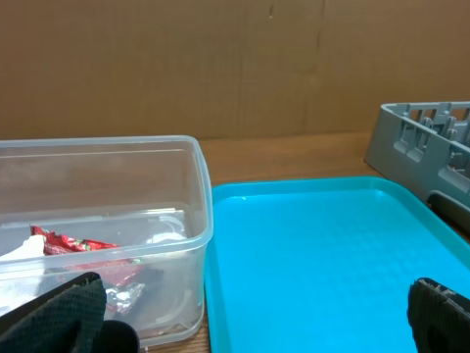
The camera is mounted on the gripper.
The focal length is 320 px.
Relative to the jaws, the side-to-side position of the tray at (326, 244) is 79 mm to the right.
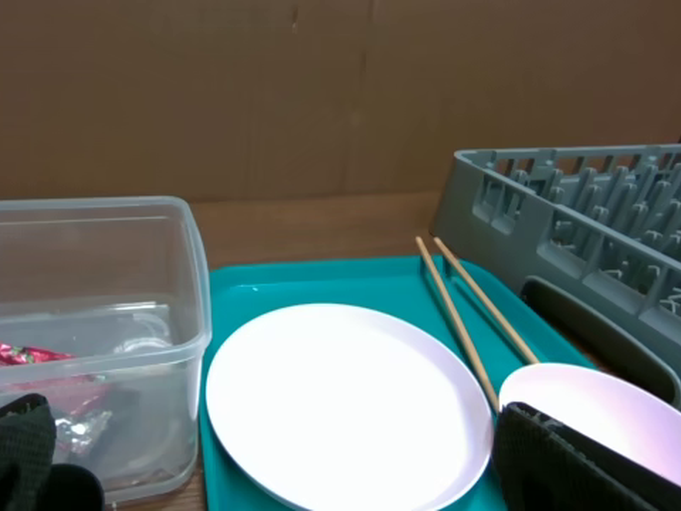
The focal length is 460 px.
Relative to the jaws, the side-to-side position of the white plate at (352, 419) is 51 mm to the right.
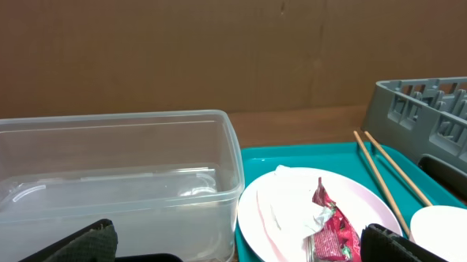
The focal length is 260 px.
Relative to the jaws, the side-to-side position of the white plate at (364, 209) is 161 mm to the right.
